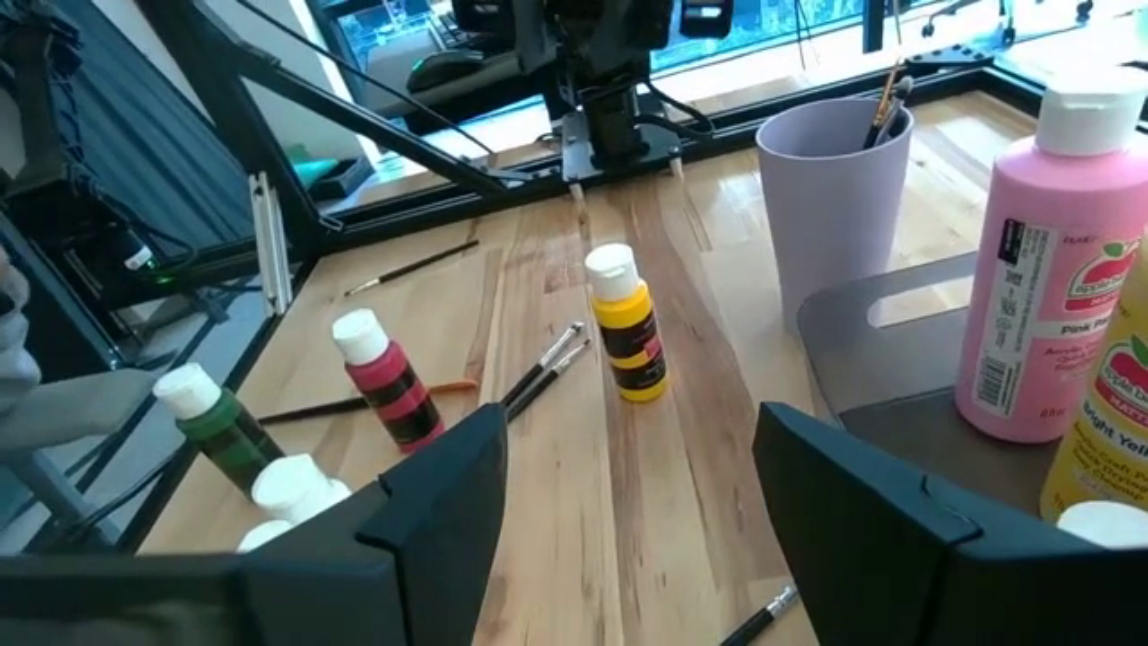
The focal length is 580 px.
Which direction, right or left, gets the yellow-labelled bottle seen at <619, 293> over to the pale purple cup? Right.
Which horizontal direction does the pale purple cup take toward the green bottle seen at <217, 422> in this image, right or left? Left.
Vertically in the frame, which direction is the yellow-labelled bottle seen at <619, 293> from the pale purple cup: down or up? Down.
